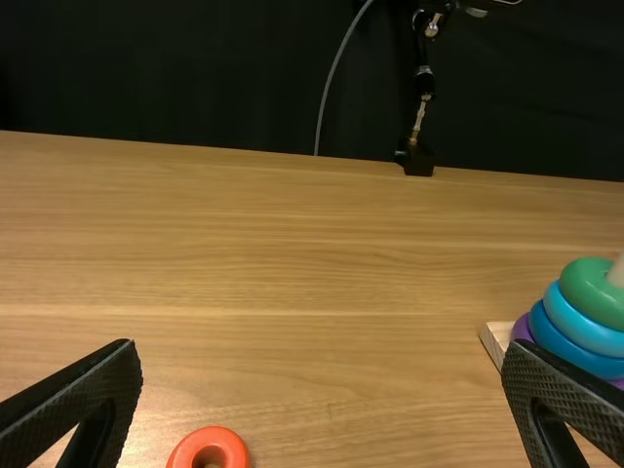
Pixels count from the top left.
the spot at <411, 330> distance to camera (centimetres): 32
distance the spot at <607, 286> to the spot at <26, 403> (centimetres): 28
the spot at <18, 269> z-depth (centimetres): 31
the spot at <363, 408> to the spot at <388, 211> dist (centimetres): 29
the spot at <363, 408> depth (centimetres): 25
